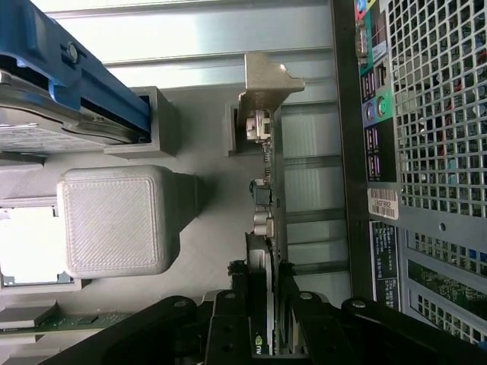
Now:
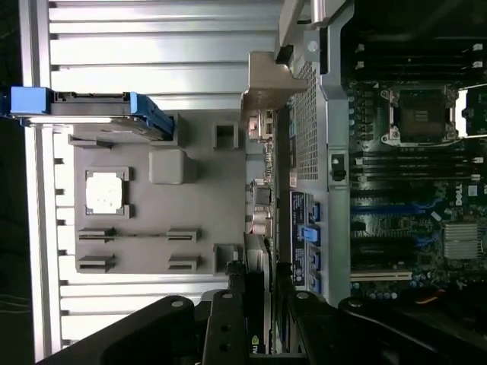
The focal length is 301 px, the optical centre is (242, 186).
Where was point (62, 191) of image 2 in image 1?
out of view
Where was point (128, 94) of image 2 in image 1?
out of view
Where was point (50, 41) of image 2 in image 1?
out of view
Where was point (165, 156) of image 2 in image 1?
[102, 192]
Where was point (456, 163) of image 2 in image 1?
out of view
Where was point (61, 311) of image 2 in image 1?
out of view
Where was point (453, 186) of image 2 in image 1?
out of view
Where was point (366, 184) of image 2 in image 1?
out of view
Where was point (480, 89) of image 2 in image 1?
out of view
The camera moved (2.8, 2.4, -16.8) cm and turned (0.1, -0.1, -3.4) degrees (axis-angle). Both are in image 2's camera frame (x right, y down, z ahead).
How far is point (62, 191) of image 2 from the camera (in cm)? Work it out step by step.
In image 1: out of view, so can't triangulate
Depth by eye ~ 38.8 cm
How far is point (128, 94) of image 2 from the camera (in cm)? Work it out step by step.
In image 1: out of view, so can't triangulate
Depth by eye ~ 23.1 cm
